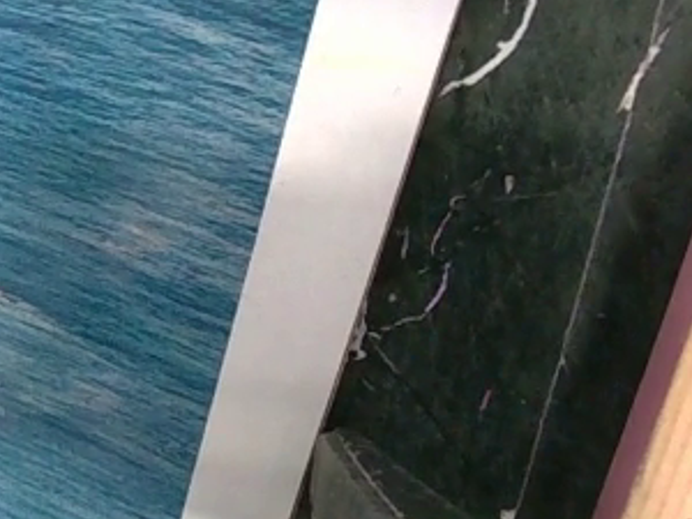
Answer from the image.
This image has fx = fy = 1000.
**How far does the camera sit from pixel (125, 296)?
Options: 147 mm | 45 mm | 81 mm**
147 mm

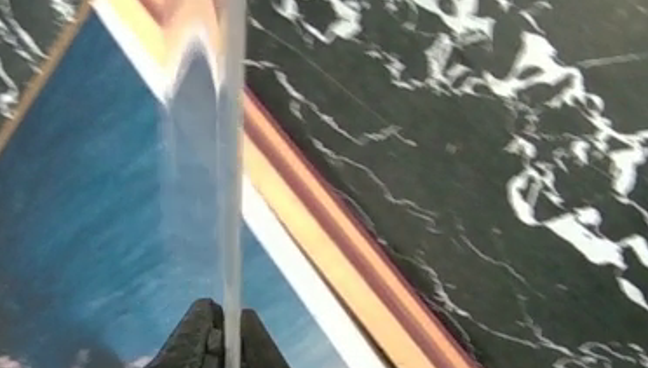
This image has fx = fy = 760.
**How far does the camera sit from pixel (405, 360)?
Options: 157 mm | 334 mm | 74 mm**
334 mm

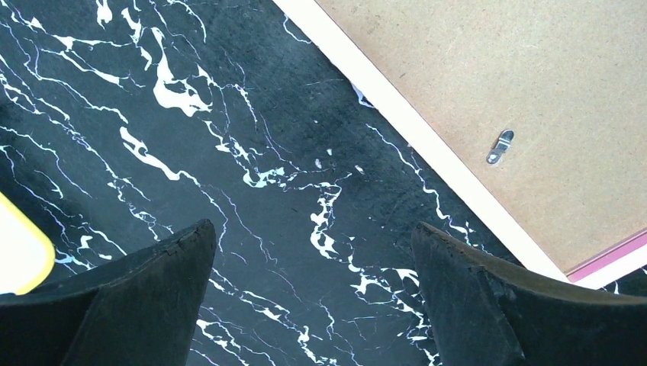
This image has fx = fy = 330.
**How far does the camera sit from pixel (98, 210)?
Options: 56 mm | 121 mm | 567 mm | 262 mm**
262 mm

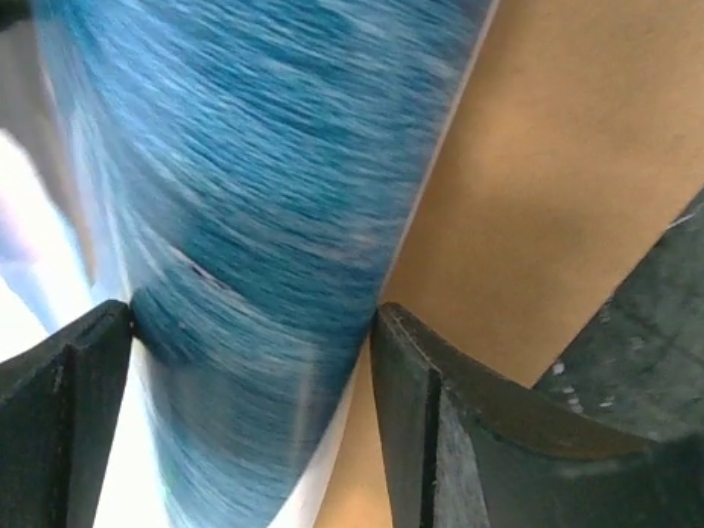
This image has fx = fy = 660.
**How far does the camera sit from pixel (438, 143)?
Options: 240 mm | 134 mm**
134 mm

